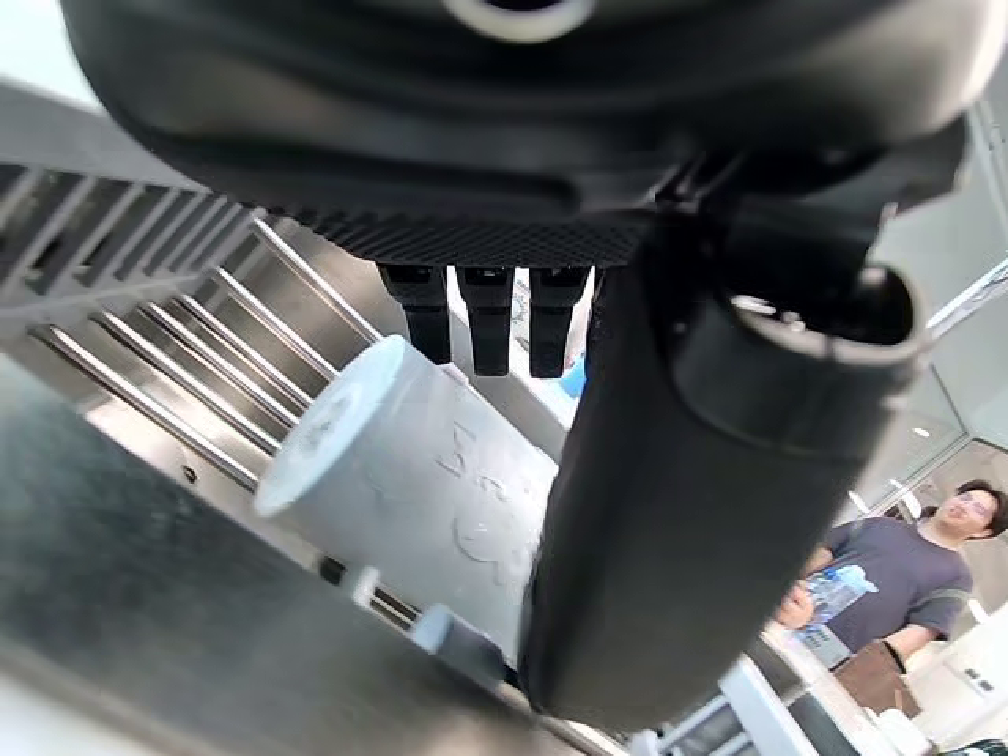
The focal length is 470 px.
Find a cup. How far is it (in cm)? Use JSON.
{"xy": [396, 474], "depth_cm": 11.4}
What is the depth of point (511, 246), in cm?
7.7
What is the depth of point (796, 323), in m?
0.051
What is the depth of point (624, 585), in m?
0.067
